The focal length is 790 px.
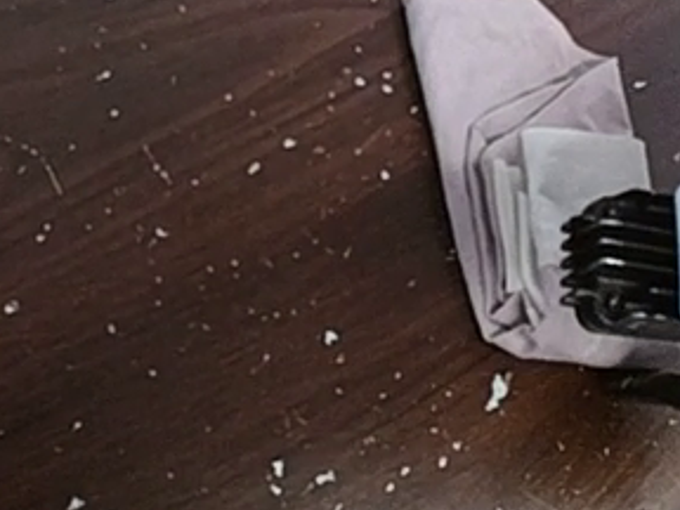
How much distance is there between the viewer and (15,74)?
281 mm

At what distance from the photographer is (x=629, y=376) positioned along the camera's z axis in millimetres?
307

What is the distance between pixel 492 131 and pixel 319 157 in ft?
0.260

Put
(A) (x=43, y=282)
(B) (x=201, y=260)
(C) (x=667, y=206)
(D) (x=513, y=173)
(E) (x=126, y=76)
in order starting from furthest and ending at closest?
1. (D) (x=513, y=173)
2. (E) (x=126, y=76)
3. (B) (x=201, y=260)
4. (A) (x=43, y=282)
5. (C) (x=667, y=206)

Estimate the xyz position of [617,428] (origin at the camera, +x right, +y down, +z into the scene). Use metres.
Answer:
(0.110, 0.070, 0.299)

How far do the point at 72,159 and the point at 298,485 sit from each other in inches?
5.50

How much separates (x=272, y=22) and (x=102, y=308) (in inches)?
5.78

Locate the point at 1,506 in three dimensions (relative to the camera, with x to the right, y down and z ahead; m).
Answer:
(-0.102, 0.080, 0.221)

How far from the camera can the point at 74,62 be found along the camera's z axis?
291 mm

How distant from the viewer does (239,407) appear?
0.259 metres

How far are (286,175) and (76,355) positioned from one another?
10.5cm

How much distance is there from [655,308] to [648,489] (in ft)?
0.437

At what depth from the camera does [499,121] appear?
33.6 centimetres

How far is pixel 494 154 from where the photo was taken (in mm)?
328

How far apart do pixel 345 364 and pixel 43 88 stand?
15.3 centimetres

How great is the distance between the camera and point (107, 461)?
0.238 m

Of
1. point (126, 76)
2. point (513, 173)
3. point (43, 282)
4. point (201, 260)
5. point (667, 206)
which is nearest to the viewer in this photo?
point (667, 206)

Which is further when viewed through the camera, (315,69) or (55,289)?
(315,69)

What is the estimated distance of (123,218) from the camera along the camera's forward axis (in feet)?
0.895

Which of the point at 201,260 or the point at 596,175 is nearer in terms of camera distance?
the point at 201,260

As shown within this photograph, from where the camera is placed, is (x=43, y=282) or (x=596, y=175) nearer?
(x=43, y=282)

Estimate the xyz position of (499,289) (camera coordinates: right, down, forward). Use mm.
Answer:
(62, 14, 305)

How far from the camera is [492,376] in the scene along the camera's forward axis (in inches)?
11.48
